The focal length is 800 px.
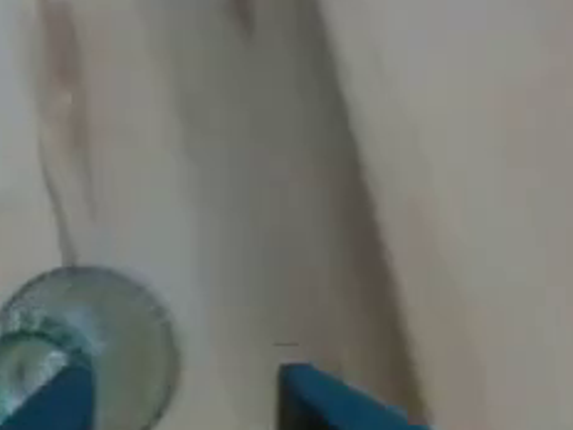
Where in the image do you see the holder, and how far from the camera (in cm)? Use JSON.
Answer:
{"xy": [129, 352], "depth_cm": 28.1}

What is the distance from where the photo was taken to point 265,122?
0.973 ft

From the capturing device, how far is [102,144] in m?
0.290

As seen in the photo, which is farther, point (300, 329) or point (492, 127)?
point (300, 329)

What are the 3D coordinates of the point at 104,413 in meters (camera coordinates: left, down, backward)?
(0.065, 0.071, -0.278)

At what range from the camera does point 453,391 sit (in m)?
0.245

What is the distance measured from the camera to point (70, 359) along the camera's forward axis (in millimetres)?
203

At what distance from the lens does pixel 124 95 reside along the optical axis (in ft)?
0.961

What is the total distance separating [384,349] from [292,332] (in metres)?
0.032

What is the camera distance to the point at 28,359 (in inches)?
7.80

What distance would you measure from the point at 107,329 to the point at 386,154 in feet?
0.372

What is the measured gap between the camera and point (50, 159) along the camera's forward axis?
28.8 centimetres

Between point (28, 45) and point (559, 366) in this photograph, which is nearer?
point (559, 366)

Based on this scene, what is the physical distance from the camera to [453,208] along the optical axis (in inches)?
9.93

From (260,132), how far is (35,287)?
0.099m

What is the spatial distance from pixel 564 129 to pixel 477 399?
0.083 metres

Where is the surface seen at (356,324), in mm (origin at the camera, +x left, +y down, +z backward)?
(-23, 39, -291)

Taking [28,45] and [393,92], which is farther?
[28,45]
